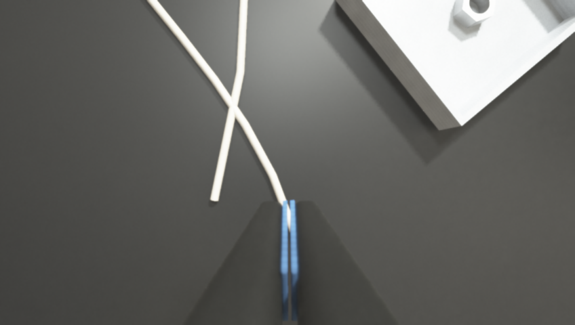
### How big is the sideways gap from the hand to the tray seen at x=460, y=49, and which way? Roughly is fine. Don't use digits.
Nine centimetres right.

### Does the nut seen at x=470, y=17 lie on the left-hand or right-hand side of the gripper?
Right.

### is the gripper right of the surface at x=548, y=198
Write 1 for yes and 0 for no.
0

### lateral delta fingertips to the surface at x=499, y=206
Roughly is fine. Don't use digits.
Eleven centimetres right.

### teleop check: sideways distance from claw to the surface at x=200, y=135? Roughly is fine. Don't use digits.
Four centimetres left.

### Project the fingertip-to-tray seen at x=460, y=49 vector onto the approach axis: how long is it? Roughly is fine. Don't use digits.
Ten centimetres.

